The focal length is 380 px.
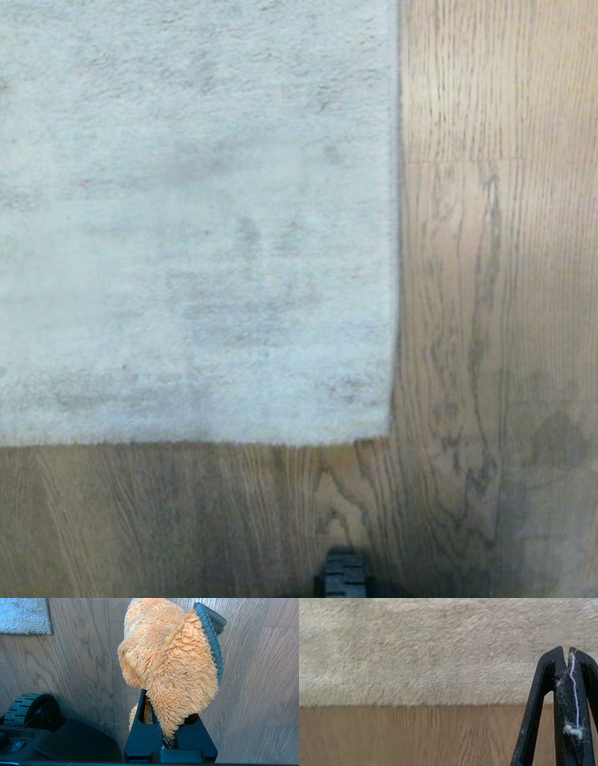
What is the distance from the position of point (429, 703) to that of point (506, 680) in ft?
0.331

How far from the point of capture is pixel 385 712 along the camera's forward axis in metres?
0.506

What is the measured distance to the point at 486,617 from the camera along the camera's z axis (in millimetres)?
419

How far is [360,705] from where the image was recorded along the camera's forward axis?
50.6 cm

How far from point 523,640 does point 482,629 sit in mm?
47

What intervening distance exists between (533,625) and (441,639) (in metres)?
0.106

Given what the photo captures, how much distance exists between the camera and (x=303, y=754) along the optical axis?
56.9 cm

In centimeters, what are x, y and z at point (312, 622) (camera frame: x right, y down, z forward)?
(-15.3, -7.0, 48.2)

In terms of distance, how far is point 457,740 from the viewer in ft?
1.608

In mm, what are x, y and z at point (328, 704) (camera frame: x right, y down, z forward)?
(-145, 28, 518)

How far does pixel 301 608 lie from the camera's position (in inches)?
18.86

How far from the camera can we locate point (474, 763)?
1.625 feet

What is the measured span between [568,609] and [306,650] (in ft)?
1.030

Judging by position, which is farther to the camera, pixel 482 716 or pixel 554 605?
pixel 482 716

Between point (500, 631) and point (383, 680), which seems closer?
point (500, 631)

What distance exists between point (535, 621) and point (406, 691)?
180mm

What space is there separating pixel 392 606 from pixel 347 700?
0.453ft

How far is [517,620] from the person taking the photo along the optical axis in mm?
410

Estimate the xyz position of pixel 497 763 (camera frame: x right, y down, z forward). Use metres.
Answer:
(0.064, 0.104, 0.487)

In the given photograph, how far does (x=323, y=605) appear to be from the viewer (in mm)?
470
